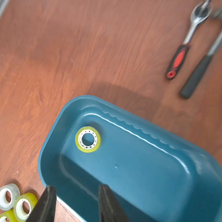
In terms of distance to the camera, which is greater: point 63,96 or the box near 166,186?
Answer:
point 63,96
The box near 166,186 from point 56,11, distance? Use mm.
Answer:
452 millimeters
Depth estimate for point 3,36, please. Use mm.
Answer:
357 millimeters
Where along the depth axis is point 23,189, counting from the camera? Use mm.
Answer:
269 millimeters
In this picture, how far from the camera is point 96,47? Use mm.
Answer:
329 millimeters
